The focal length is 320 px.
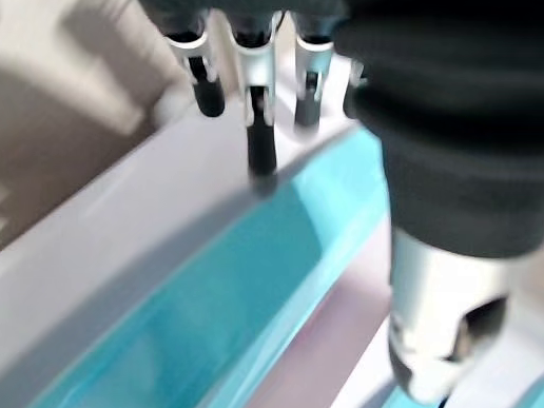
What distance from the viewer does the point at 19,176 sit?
0.583m

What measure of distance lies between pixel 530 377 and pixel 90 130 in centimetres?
71.6

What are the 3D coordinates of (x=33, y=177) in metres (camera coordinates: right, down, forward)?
(-0.418, -0.044, 0.596)

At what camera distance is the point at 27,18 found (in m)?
0.526

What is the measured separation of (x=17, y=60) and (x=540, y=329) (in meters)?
0.741

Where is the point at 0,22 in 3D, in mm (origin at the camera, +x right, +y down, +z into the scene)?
(-391, -260, 506)

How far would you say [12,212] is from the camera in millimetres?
591

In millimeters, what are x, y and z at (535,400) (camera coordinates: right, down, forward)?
(185, 138, 214)

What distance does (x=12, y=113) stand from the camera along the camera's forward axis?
0.551m

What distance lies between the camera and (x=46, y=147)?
596 millimetres

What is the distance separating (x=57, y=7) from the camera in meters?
0.545

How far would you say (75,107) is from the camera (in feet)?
1.988

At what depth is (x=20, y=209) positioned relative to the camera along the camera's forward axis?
1.962 feet

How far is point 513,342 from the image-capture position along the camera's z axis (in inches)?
9.71
